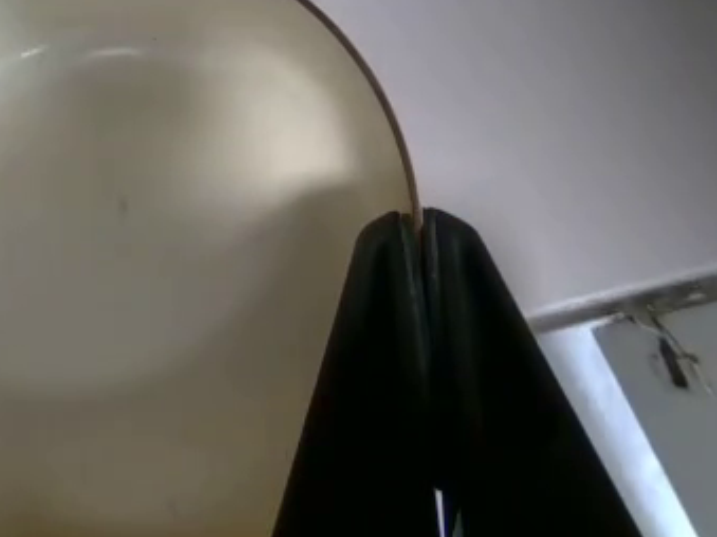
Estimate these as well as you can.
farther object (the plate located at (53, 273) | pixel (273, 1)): plate located at (53, 273)
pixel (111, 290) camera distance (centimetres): 17.3
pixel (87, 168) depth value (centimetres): 17.3
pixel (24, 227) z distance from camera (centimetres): 17.3
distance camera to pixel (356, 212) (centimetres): 15.6
